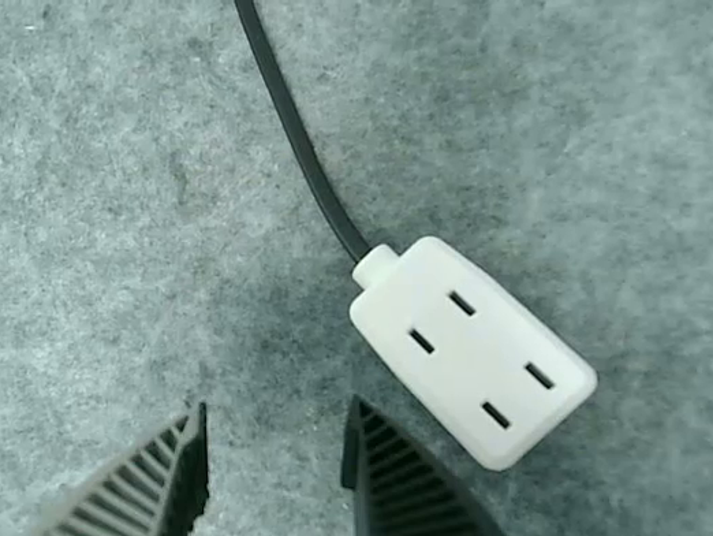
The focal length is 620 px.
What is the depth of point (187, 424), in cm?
12.0
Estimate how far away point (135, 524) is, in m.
0.092
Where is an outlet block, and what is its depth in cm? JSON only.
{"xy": [474, 353], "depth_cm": 13.1}
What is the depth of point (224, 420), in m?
0.165
